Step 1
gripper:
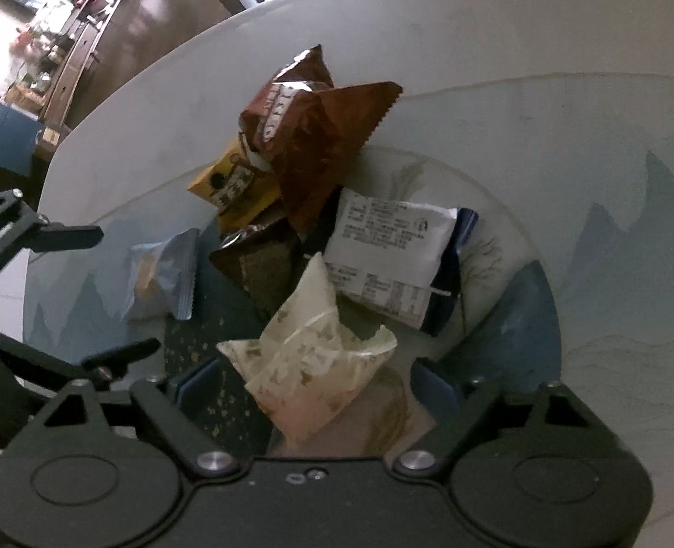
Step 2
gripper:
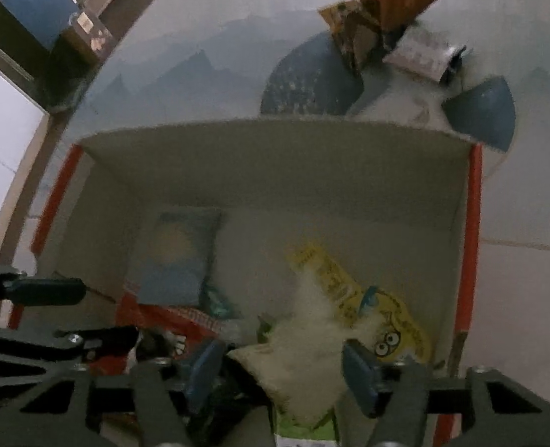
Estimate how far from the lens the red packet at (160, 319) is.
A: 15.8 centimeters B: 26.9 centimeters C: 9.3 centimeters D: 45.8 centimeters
B
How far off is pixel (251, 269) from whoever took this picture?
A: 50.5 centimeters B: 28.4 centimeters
B
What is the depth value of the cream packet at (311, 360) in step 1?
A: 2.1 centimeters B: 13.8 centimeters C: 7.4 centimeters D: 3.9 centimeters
B
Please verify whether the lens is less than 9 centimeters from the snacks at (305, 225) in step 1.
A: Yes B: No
B
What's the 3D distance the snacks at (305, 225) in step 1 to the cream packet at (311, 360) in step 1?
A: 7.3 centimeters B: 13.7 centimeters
A
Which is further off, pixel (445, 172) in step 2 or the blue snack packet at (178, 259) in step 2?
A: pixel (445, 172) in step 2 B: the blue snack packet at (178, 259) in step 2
B
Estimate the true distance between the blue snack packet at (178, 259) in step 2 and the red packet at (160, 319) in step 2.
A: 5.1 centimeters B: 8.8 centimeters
A
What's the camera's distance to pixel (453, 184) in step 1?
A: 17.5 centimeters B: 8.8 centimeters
A
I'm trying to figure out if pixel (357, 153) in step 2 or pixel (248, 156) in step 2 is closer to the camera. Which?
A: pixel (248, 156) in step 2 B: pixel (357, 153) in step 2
B
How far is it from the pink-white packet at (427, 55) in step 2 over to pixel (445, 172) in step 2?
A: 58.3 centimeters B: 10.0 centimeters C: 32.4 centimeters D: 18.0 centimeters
D
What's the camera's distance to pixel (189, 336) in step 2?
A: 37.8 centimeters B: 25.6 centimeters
B
